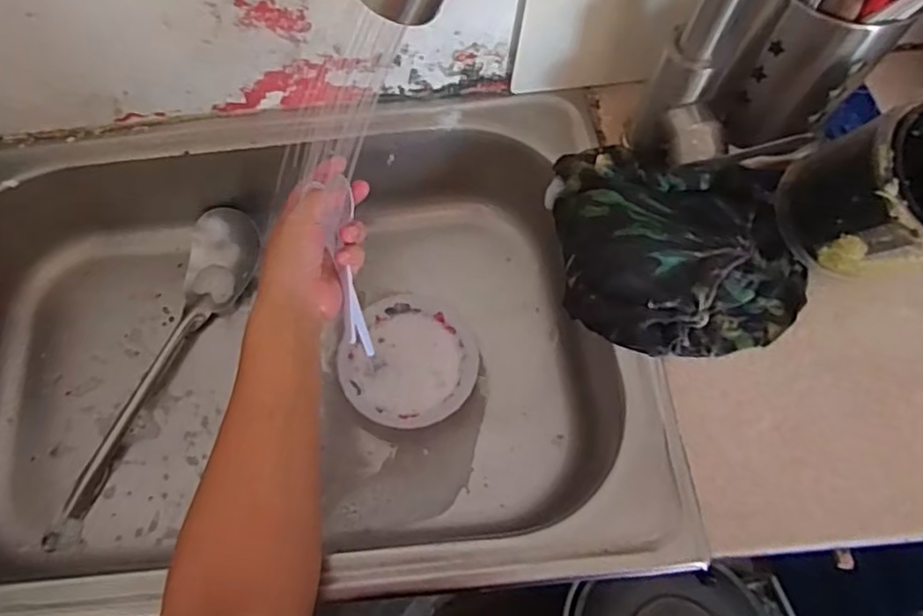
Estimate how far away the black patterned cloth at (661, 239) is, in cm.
50.6
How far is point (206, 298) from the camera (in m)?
0.584
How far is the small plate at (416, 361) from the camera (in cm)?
60.2
